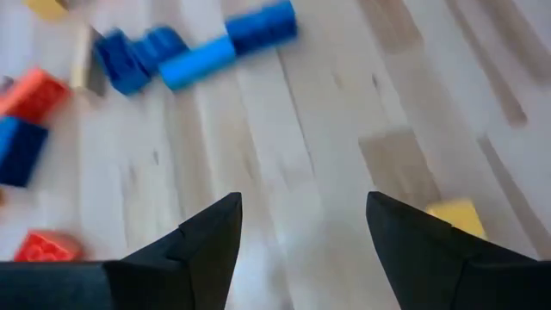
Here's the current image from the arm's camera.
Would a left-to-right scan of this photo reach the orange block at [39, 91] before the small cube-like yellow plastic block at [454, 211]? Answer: yes
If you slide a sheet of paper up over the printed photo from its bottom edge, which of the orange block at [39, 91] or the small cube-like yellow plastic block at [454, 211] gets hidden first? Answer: the small cube-like yellow plastic block
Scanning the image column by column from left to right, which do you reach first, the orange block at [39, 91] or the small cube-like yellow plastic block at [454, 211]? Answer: the orange block
